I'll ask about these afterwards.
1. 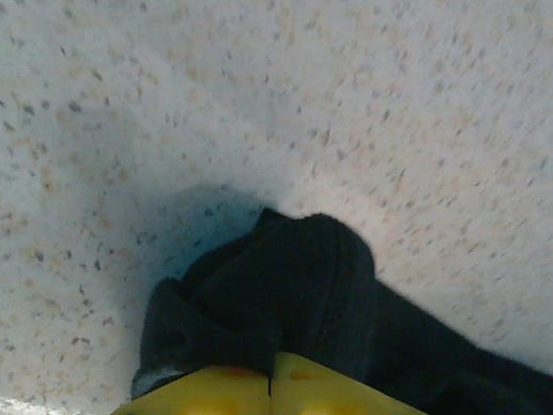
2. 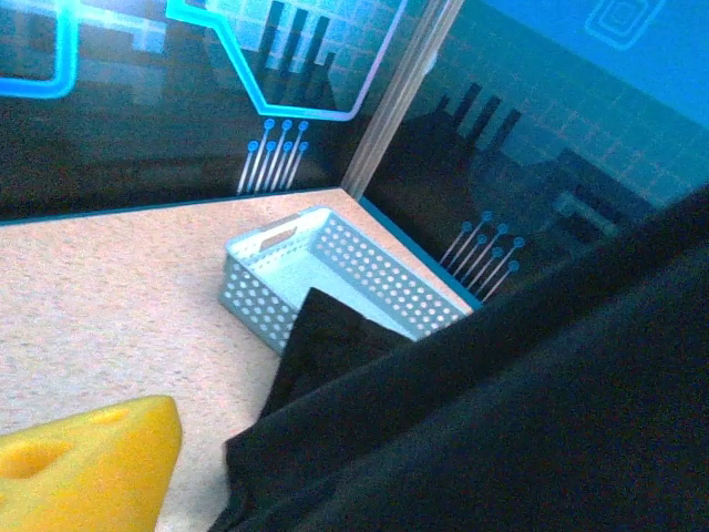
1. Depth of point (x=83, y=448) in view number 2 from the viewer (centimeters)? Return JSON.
{"estimate_cm": 6.8}
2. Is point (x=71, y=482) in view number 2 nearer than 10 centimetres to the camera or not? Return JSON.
{"estimate": true}
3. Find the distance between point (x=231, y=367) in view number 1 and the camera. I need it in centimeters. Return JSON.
{"estimate_cm": 7.9}
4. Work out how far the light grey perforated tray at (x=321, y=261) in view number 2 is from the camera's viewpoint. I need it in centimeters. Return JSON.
{"estimate_cm": 66.6}
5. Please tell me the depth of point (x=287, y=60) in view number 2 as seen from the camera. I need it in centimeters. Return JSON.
{"estimate_cm": 61.4}
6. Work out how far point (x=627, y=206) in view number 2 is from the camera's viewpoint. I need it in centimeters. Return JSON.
{"estimate_cm": 63.0}
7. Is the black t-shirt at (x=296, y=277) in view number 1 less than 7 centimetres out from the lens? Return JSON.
{"estimate": false}
